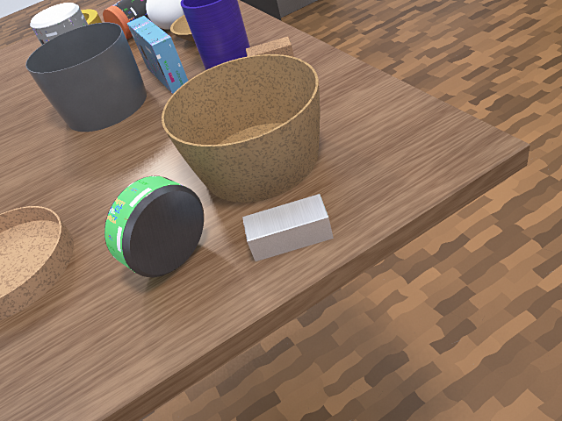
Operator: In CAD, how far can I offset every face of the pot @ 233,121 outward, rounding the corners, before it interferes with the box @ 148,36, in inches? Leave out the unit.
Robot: 5.9
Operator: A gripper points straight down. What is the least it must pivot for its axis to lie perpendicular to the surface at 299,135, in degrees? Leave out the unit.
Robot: 82
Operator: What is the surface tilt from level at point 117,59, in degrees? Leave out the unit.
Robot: 89
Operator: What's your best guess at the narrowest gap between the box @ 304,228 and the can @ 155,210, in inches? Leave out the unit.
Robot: 1.5
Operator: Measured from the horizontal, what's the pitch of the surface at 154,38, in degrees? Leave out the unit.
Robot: 1
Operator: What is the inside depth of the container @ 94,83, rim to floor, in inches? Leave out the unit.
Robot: 3.6
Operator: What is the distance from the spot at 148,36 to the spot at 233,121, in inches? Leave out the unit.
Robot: 8.0
